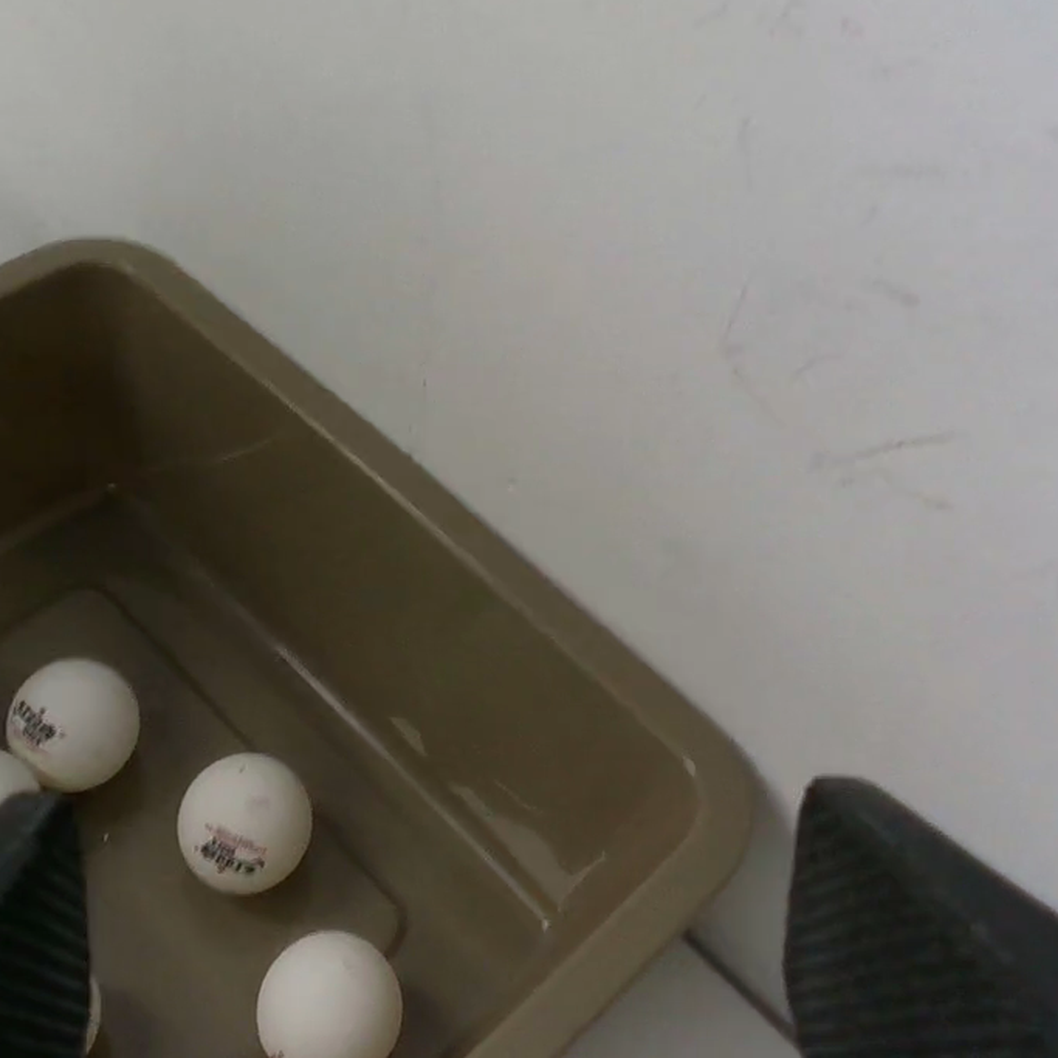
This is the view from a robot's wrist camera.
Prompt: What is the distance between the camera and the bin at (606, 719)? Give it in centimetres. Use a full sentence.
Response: The depth of the bin at (606, 719) is 39.2 centimeters.

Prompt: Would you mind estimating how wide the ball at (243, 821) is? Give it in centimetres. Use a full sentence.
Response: The ball at (243, 821) is approximately 4.1 centimeters in width.

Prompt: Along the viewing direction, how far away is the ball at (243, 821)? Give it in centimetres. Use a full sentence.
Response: Seen from the camera, the ball at (243, 821) lies at a depth of 40.5 centimeters.

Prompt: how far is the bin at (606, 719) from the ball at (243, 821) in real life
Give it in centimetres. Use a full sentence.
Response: As the crow flies, the ball at (243, 821) to the bin at (606, 719) is 10.8 centimeters.

